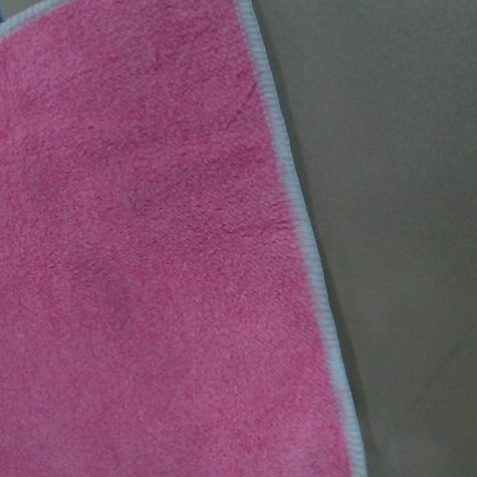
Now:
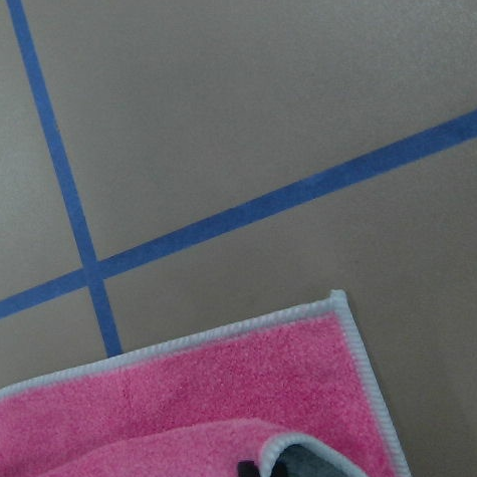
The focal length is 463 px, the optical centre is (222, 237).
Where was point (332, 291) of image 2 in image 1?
out of view
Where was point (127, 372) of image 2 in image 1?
[4, 40]
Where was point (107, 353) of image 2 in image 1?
out of view
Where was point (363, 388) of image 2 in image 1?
[235, 7]
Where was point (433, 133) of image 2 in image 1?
out of view
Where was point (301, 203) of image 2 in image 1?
out of view
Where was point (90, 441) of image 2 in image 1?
out of view
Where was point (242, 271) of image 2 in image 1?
out of view
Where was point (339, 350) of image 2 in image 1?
out of view
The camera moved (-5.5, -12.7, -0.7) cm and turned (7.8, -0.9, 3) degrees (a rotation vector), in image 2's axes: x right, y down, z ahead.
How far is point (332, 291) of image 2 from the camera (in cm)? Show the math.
Same point in image 1: out of view, so can't triangulate
Depth ≈ 20.0 cm
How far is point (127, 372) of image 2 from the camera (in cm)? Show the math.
Same point in image 1: (4, 40)
Lens distortion: small
Without the rotation = (4, 40) rotated by (-7.8, 0.9, -3) degrees = (14, 123)
Disparity in y = 123 - 372 = -249 px
Pixels from centre = 123 - 237 = -114 px
Depth = (focal length * move down - pixels from centre * move ahead) / disparity = (463 * (-12.7) - (-114) * (-0.7)) / (-249) = (-5880.1 - 79.8) / (-249) = -5959.9 / (-249) = 23.9 cm
